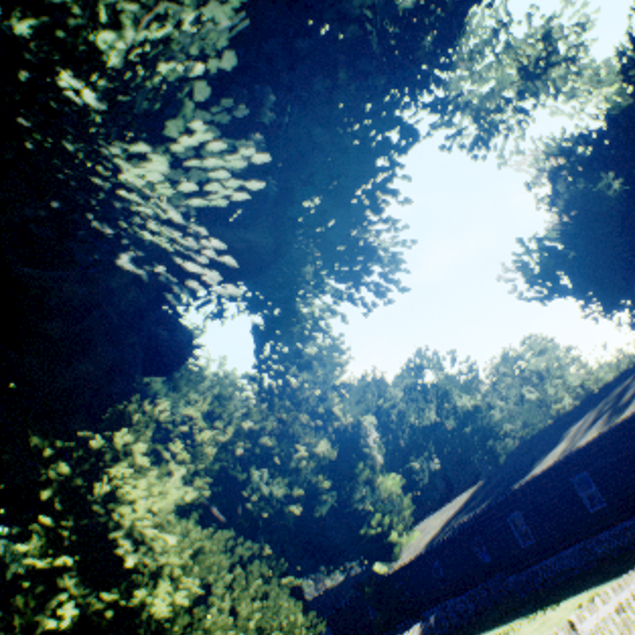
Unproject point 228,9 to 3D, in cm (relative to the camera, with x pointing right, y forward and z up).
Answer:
(-141, 1081, 511)

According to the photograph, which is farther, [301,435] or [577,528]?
[301,435]

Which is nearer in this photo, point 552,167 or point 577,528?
point 577,528

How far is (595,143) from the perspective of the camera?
4204cm

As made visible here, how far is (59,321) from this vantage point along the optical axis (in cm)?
1757

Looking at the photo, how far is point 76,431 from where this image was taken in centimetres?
1608

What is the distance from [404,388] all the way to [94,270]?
45.5 meters

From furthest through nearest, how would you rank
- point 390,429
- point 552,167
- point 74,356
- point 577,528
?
1. point 390,429
2. point 552,167
3. point 577,528
4. point 74,356

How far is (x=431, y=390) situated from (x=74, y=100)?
5511 cm

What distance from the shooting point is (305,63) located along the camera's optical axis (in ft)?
61.0

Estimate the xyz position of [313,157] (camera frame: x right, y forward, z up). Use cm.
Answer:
(-3, 2008, 500)

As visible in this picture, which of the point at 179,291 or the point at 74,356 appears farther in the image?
the point at 74,356

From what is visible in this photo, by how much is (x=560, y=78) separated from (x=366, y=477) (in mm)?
34039

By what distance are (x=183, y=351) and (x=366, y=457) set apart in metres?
31.2

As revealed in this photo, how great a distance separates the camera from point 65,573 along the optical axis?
1018cm

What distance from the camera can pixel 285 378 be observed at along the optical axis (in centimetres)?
2938

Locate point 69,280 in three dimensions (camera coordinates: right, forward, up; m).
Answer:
(-6.33, 18.46, 1.05)

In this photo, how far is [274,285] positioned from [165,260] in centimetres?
1529

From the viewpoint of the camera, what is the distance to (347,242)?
2721 centimetres

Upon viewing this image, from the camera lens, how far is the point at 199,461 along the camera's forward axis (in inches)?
1934

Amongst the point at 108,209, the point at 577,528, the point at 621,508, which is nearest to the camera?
the point at 108,209

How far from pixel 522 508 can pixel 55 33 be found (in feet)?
90.6

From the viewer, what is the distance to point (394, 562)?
47058 millimetres
